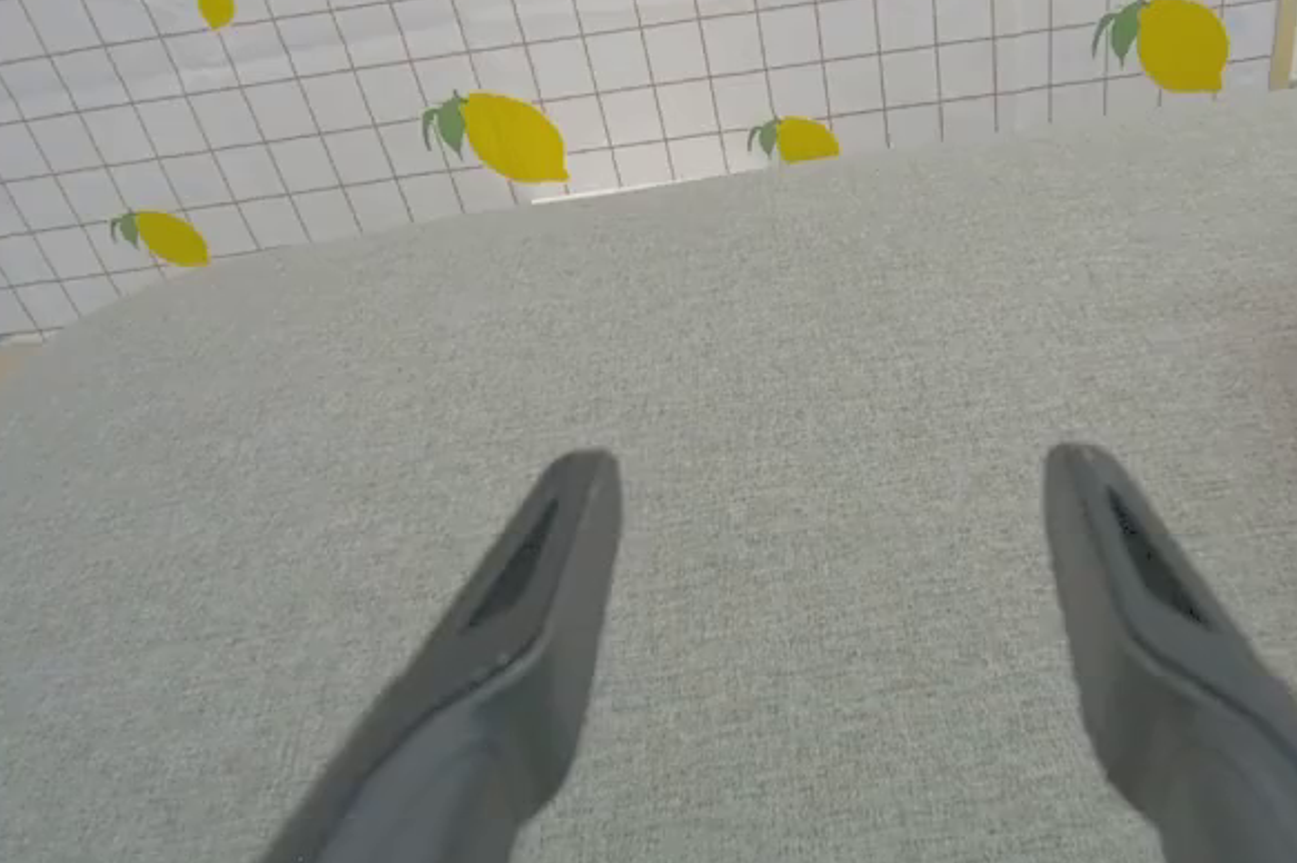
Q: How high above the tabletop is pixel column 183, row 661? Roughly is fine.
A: Relative to the tabletop, the height of pixel column 183, row 661 is 0 cm.
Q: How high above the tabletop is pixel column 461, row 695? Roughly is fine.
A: Relative to the tabletop, the height of pixel column 461, row 695 is 14 cm.
